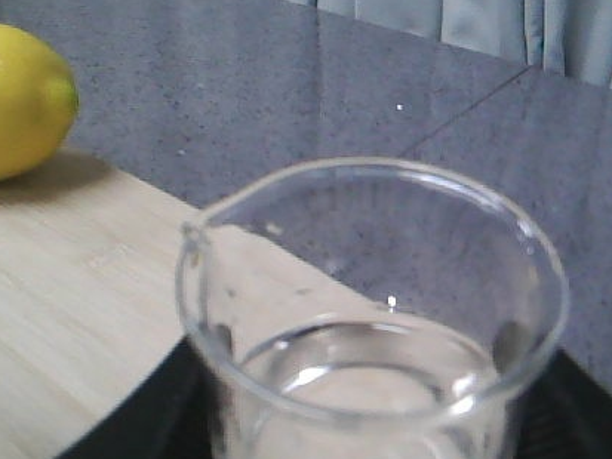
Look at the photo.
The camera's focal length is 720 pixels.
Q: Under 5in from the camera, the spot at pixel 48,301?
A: No.
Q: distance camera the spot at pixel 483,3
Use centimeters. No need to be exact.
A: Close to 53cm.
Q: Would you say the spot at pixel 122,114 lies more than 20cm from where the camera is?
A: Yes.
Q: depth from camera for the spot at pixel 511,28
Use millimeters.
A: 528mm from the camera.
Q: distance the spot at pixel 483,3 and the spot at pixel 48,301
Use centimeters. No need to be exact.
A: Just about 40cm.
